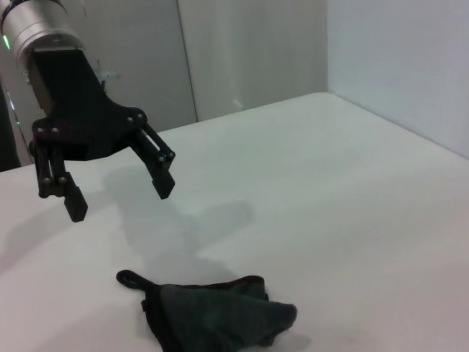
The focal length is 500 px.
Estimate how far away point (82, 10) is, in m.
1.780
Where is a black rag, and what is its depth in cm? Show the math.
Pixel: (197, 321)
Opposite edges: (146, 314), (294, 321)
Size in the image = sqrt((294 - 146)^2 + (321 - 314)^2) = 148 px
Actual size: about 12.8 cm
Distance from the camera = focal length * actual size / size in the image = 500 * 12.8 / 148 = 43.2 cm
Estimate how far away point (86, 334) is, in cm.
42.7
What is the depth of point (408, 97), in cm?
69.5
